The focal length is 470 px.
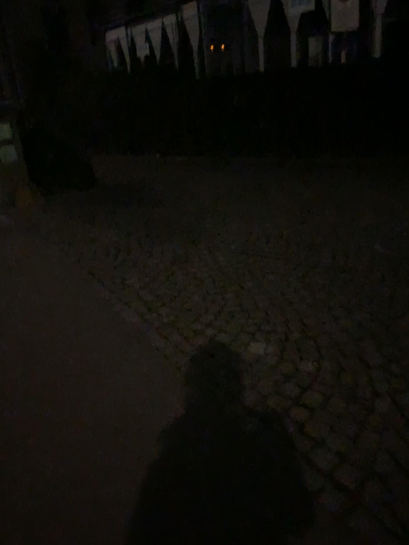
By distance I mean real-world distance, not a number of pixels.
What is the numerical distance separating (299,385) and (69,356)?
116cm

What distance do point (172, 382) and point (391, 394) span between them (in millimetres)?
956

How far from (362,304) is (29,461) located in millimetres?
1898

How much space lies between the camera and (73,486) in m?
1.69

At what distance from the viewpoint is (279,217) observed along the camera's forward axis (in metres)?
4.40

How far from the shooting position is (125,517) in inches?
61.5

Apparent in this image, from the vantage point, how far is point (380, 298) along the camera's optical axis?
2.79m

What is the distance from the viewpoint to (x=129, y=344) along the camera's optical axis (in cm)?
248

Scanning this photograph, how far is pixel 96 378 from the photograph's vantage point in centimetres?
224

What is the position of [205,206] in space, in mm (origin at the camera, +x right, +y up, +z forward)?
(14, 682, 4886)

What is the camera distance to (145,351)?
2.42 metres

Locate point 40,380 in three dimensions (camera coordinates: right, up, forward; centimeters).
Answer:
(-79, -52, 228)

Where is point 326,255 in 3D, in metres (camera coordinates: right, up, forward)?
(0.89, 0.12, 3.45)

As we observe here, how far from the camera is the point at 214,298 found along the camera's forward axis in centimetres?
292

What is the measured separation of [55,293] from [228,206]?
2.26 metres

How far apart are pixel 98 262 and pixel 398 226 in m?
2.45

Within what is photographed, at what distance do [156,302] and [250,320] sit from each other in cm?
62

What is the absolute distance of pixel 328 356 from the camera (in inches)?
90.2
